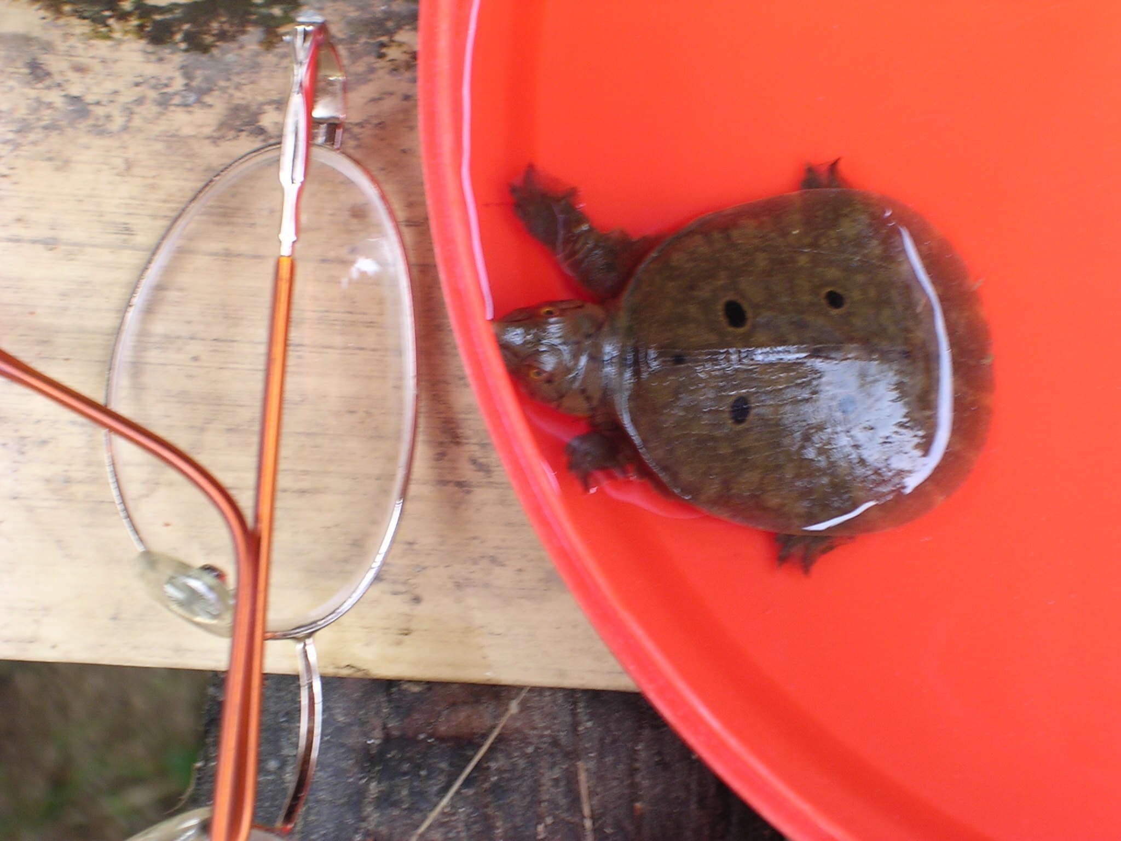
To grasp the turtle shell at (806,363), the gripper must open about 1.5 inches.
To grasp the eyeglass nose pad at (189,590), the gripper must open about 0.2 inches.
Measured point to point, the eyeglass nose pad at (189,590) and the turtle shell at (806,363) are 2.6 inches apart.
